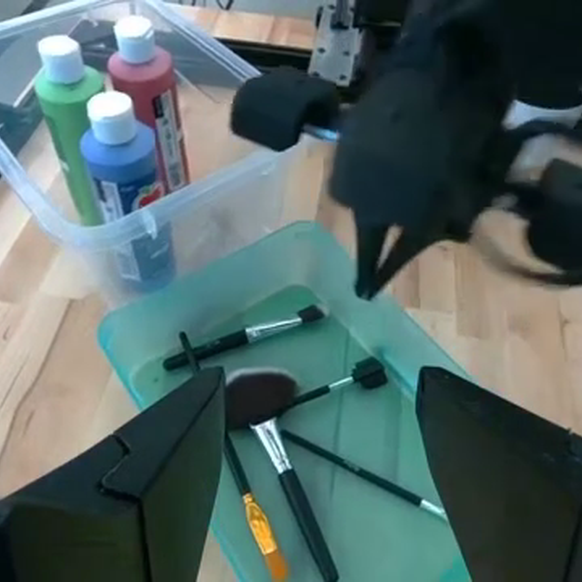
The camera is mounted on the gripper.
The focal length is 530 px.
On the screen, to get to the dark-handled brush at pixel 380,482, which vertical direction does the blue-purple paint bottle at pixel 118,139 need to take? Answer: down
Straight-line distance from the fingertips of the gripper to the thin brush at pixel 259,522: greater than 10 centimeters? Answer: yep
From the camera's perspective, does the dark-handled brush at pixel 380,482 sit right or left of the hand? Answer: right
